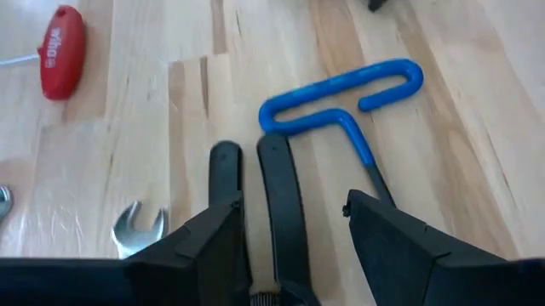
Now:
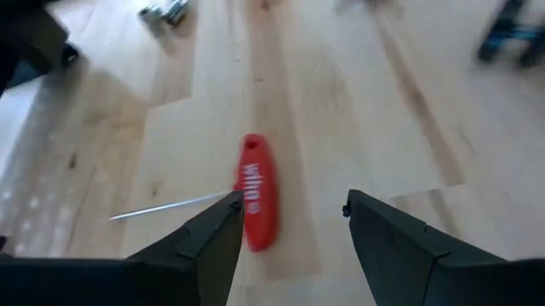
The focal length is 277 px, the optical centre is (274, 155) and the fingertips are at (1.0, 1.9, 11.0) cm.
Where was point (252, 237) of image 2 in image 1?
[48, 86]
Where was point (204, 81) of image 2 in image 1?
out of view
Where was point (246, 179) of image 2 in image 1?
[51, 41]
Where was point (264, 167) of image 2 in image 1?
[66, 31]
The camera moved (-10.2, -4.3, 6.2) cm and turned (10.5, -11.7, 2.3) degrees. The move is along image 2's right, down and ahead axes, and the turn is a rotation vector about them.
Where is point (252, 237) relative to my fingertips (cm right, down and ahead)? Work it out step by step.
In image 1: (48, 86)
Lens distortion: small
With the camera's turn undone = (48, 86) rotated by (-10.5, 11.7, -2.3) degrees = (132, 150)
Shift in x = 132 − 252 = -120 px
Pixels from centre = 132 − 274 = -142 px
Depth = (focal length × move right − pixels from centre × move ahead) / shift = (277 × (-10.2) − (-142) × 6.2) / (-120) = (-2825.4 − (-880.4)) / (-120) = -1945 / (-120) = 16.2 cm
Right of the camera = (x − centre x) × depth / focal length = (252 − 274) × 16.2 / 277 = -1.3 cm
Down from the camera = (y − centre y) × depth / focal length = (237 − 155) × 16.2 / 277 = 4.8 cm
From the fingertips = (right, down, depth) − fingertips = (-1.3, 4.8, 16.2) − (1.0, 1.9, 11.0) = (-2.3, 2.9, 5.2) cm
Between the fingers? no
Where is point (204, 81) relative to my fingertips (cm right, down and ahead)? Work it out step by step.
In image 1: out of view, so can't triangulate
Depth ≈ 25.2 cm
Right of the camera = (x − centre x) × depth / focal length = (204 − 274) × 25.2 / 277 = -6.4 cm
Down from the camera = (y − centre y) × depth / focal length = (81 − 155) × 25.2 / 277 = -6.7 cm
From the fingertips = (right, down, depth) − fingertips = (-6.4, -6.7, 25.2) − (1.0, 1.9, 11.0) = (-7.4, -8.6, 14.2) cm
Between the fingers? no
